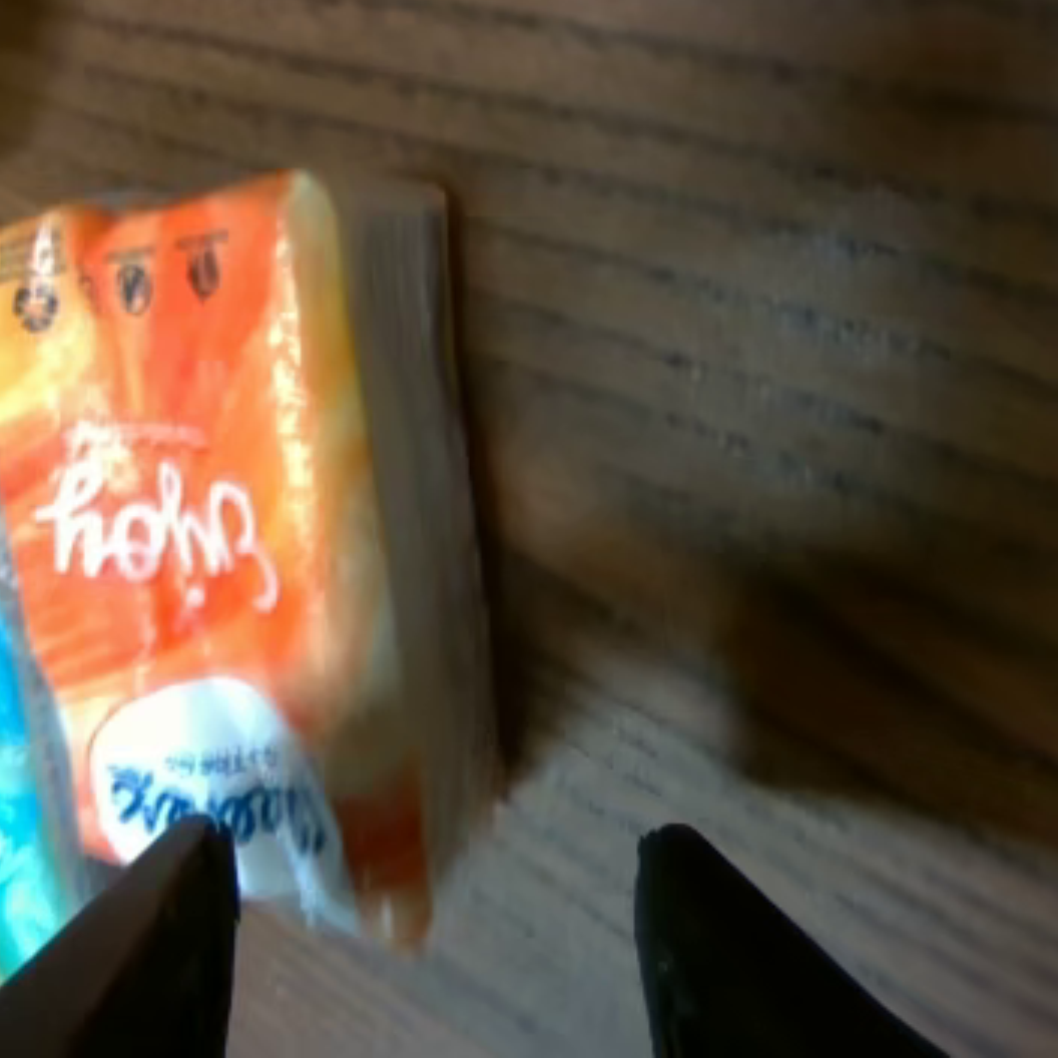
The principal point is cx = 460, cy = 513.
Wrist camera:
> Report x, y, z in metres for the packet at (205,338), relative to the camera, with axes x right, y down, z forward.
-0.023, -0.016, 0.087
